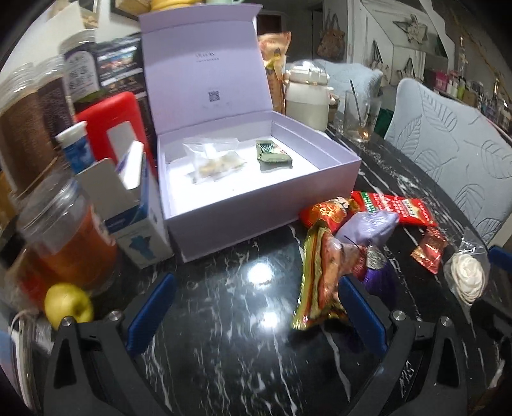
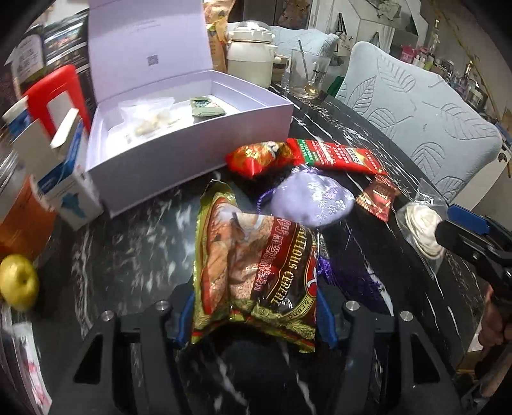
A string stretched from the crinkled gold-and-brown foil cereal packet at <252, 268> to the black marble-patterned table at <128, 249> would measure 119 mm.
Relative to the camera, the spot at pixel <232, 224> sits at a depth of 82 mm.
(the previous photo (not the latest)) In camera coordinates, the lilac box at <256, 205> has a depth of 175 mm.
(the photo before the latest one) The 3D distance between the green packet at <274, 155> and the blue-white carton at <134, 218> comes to 210 mm.
